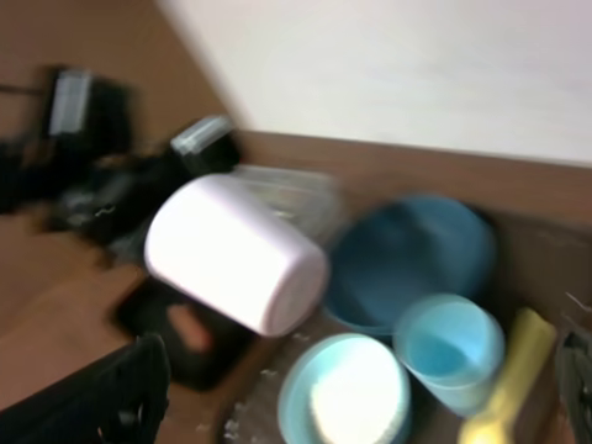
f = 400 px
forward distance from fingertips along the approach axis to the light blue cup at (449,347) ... 21.4 cm.
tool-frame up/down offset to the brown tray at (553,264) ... Down: 15.0 cm.
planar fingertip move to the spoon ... Right: 12.9 cm, then down: 21.8 cm.
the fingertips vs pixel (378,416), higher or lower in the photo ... Higher.
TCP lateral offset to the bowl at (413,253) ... Right: 7.4 cm.
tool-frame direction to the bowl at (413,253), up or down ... Down.
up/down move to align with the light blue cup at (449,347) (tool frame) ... Down: 18.7 cm.
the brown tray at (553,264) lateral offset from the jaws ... Right: 21.2 cm.
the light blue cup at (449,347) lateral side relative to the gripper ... Right.
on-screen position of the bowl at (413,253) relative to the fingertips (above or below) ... Above.
